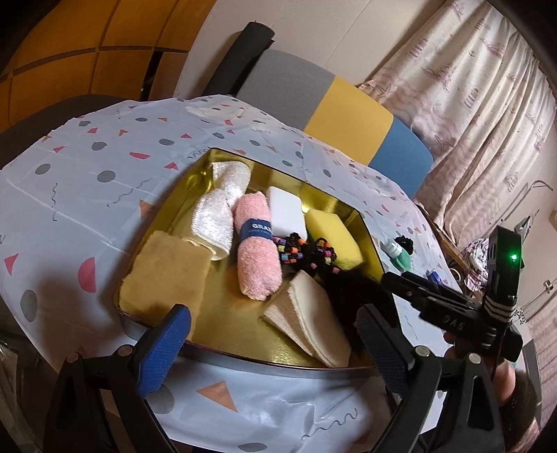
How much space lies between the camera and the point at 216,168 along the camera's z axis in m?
0.301

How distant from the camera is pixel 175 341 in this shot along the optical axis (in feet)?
0.291

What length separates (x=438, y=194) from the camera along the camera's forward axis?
1076mm

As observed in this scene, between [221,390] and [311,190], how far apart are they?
1.022 ft

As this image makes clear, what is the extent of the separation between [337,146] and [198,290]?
1.042 meters

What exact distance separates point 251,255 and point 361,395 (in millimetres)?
203

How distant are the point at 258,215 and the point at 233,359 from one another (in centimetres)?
15.7

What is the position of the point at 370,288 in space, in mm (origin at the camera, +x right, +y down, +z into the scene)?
(114, 53, 230)

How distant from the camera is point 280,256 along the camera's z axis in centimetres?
24.8

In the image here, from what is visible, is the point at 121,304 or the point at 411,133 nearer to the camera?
the point at 121,304

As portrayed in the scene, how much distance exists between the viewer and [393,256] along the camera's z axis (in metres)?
0.439

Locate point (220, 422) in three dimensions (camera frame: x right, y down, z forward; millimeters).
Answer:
(-42, 143, 123)

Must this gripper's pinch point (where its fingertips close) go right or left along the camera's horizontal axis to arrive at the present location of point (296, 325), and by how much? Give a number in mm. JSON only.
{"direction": "right", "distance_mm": 22}

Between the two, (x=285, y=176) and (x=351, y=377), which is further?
(x=285, y=176)

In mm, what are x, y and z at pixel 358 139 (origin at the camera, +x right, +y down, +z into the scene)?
(431, -527, 938)

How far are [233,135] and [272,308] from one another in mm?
448

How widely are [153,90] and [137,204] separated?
110.0 centimetres

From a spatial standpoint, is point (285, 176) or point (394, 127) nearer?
point (285, 176)

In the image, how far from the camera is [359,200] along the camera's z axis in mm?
609

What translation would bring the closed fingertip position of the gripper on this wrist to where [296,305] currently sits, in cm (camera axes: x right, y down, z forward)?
(2.2, 2.4, 6.7)

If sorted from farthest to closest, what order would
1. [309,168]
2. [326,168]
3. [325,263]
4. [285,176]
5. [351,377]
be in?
[326,168] > [309,168] > [285,176] > [325,263] > [351,377]

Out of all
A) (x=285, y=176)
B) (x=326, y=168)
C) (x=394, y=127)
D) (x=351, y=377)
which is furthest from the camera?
(x=394, y=127)

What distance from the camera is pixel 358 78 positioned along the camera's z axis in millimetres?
913

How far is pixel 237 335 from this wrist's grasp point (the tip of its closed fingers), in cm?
7.7

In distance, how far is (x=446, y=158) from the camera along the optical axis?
38.00 inches

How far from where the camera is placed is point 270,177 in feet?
1.102

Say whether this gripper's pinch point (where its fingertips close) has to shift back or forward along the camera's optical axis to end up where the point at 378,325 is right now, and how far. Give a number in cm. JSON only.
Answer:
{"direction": "back", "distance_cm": 4.3}
